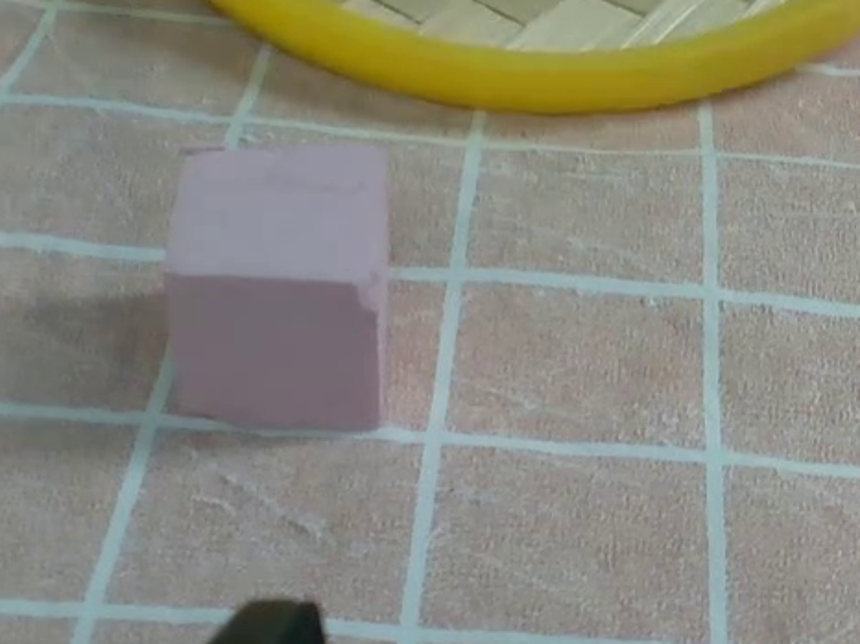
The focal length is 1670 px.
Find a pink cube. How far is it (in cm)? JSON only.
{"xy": [279, 220], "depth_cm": 27.2}
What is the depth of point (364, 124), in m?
0.35
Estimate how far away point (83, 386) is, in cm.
29.0
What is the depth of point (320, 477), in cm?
27.9
